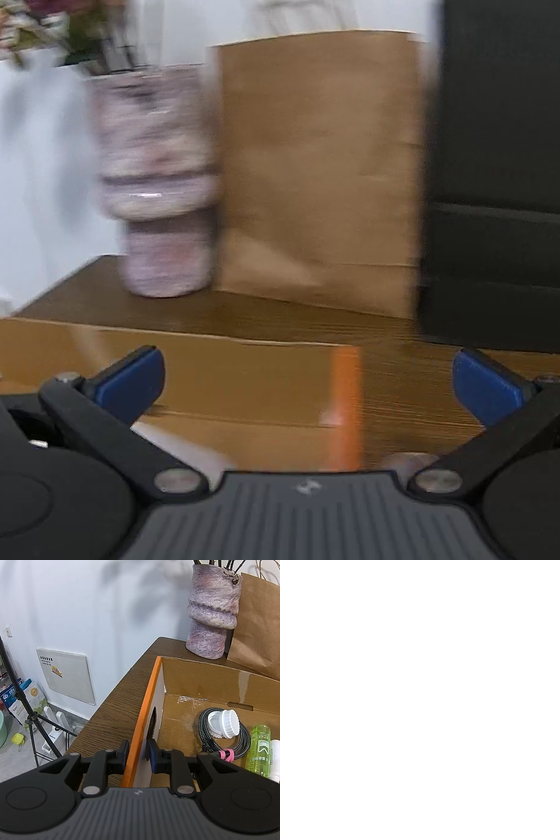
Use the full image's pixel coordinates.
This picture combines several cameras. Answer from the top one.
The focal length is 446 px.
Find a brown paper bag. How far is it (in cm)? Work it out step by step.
Pixel: (322, 165)
Edges: (315, 305), (322, 32)
Span in pixels = √((322 - 315)² + (305 - 32)²) = 273 px
True span ≈ 26.6 cm
Depth = focal length × true span / span in pixels = 446 × 26.6 / 273 = 43.5 cm
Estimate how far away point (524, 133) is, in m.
0.308
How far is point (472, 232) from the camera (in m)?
0.346
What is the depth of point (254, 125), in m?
0.429
